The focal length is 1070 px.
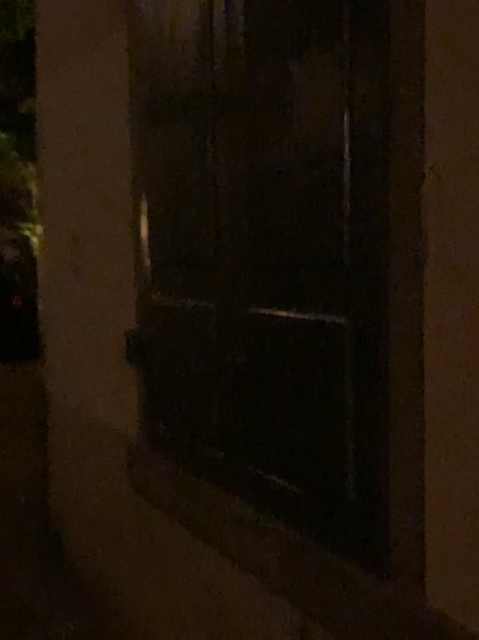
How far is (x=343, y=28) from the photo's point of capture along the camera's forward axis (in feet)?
6.60

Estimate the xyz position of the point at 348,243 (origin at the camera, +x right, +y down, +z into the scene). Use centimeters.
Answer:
(20, -14, 204)

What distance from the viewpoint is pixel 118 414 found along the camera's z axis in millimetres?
3593

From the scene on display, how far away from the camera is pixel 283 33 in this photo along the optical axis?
2.23 meters

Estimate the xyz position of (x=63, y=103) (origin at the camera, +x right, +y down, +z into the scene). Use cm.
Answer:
(-60, -74, 368)

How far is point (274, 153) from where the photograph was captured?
2300 mm

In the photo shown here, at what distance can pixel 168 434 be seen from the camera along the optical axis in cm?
303

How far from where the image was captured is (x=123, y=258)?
11.9 ft

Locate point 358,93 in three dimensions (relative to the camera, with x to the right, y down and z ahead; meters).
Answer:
(0.21, -0.41, 1.98)

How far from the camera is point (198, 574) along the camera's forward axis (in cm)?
285

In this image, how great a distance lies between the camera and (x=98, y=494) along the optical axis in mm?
3756

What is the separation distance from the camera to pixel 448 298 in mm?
1762

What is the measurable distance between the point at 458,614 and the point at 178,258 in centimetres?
140
